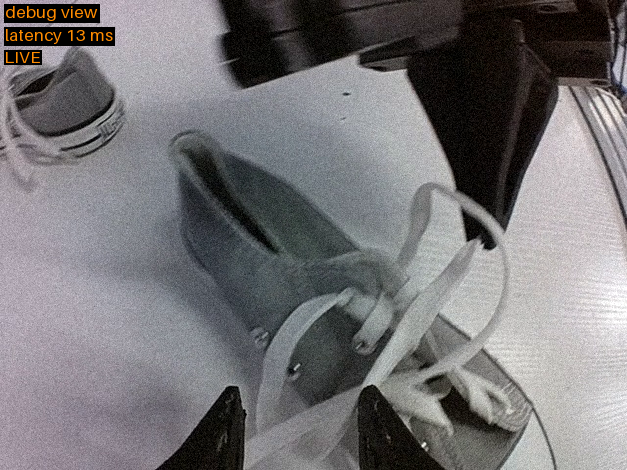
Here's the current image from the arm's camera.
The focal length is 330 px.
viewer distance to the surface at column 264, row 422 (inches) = 5.0
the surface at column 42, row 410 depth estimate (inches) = 5.3
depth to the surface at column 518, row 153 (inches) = 4.6
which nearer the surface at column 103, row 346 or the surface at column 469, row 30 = surface at column 469, row 30
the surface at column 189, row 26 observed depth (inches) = 11.6
